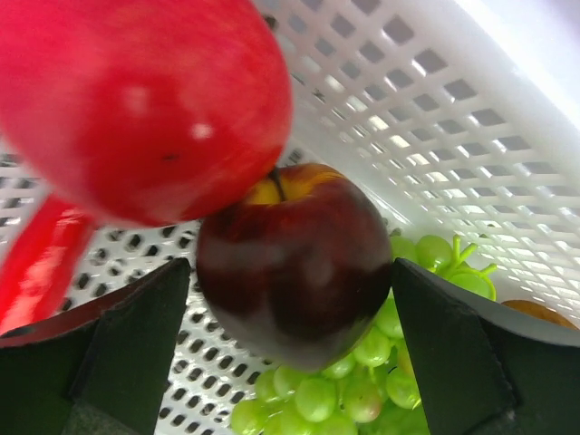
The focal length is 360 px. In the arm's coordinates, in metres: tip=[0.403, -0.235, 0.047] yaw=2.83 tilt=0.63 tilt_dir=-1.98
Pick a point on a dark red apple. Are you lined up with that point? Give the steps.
Dark red apple: pixel (294, 273)
Spot straight below the gripper: (289, 267)
Error right in the image ≈ -0.001 m
Error up in the image ≈ 0.013 m
Image right, in the arm's axes = (cos(yaw), sin(yaw)) = (cos(2.83), sin(2.83)) = (-0.952, 0.307)
Image up, in the arm's axes = (-sin(yaw), cos(yaw)) = (-0.307, -0.952)
Move = error right × image right + error up × image up = -0.001 × (-0.952, 0.307) + 0.013 × (-0.307, -0.952) = (-0.003, -0.013) m
Goal = tip + move = (0.403, -0.235) + (-0.003, -0.013) = (0.400, -0.248) m
Length of the move = √((-0.003)² + (-0.013)²) = 0.013 m
Lined up (within 0.02 m)? 0.013 < 0.02, so yes
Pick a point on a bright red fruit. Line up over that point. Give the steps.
Bright red fruit: pixel (137, 101)
Spot straight below the gripper: (289, 267)
Error right in the image ≈ -0.037 m
Error up in the image ≈ 0.062 m
Image right, in the arm's axes = (cos(yaw), sin(yaw)) = (cos(2.83), sin(2.83)) = (-0.952, 0.307)
Image up, in the arm's axes = (-sin(yaw), cos(yaw)) = (-0.307, -0.952)
Move = error right × image right + error up × image up = -0.037 × (-0.952, 0.307) + 0.062 × (-0.307, -0.952) = (0.016, -0.070) m
Goal = tip + move = (0.403, -0.235) + (0.016, -0.070) = (0.419, -0.305) m
Length of the move = √(0.016² + (-0.070)²) = 0.072 m
Lined up already (within 0.02 m)? 0.072 ≥ 0.02, so no
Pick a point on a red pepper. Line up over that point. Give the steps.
Red pepper: pixel (41, 273)
Spot straight below the gripper: (289, 267)
Error right in the image ≈ -0.098 m
Error up in the image ≈ 0.002 m
Image right, in the arm's axes = (cos(yaw), sin(yaw)) = (cos(2.83), sin(2.83)) = (-0.952, 0.307)
Image up, in the arm's axes = (-sin(yaw), cos(yaw)) = (-0.307, -0.952)
Move = error right × image right + error up × image up = -0.098 × (-0.952, 0.307) + 0.002 × (-0.307, -0.952) = (0.093, -0.032) m
Goal = tip + move = (0.403, -0.235) + (0.093, -0.032) = (0.496, -0.267) m
Length of the move = √(0.093² + (-0.032)²) = 0.098 m
Lined up already (within 0.02 m)? 0.098 ≥ 0.02, so no
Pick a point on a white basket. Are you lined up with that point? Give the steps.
White basket: pixel (471, 119)
Spot straight below the gripper: (289, 267)
Error right in the image ≈ 0.044 m
Error up in the image ≈ 0.058 m
Image right, in the arm's axes = (cos(yaw), sin(yaw)) = (cos(2.83), sin(2.83)) = (-0.952, 0.307)
Image up, in the arm's axes = (-sin(yaw), cos(yaw)) = (-0.307, -0.952)
Move = error right × image right + error up × image up = 0.044 × (-0.952, 0.307) + 0.058 × (-0.307, -0.952) = (-0.060, -0.042) m
Goal = tip + move = (0.403, -0.235) + (-0.060, -0.042) = (0.343, -0.277) m
Length of the move = √((-0.060)² + (-0.042)²) = 0.073 m
Lined up (within 0.02 m)? 0.073 ≥ 0.02, so no
